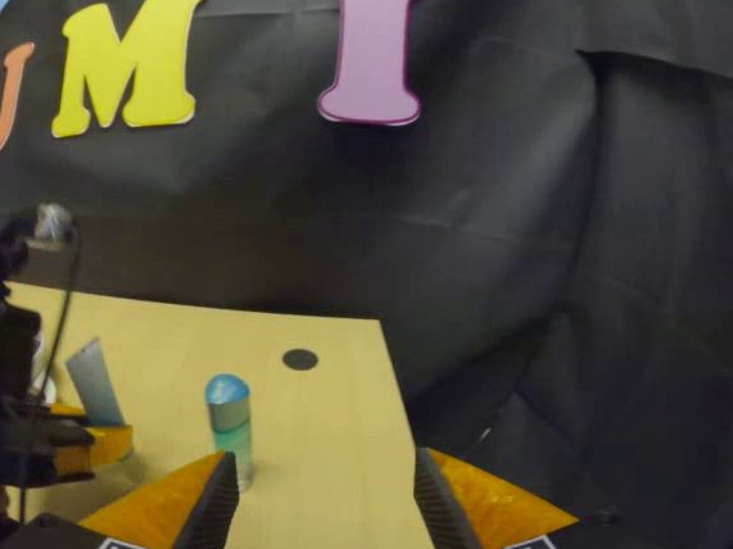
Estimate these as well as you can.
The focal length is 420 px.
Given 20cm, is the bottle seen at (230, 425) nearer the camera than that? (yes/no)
no
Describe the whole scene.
A gripper with orange-yellow fingers faces a table holding a small blue-and-green container, with another robotic gripper at the left. Behind the table hangs wrinkled black sheeting with large colourful letters on it.
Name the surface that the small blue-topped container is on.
A light wooden table
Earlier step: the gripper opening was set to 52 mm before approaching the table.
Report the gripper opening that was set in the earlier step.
The gripper opening was set to 52 mm.
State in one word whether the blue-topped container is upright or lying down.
Upright
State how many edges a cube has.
Twelve edges
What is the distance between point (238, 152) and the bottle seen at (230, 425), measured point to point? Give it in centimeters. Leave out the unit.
53.6
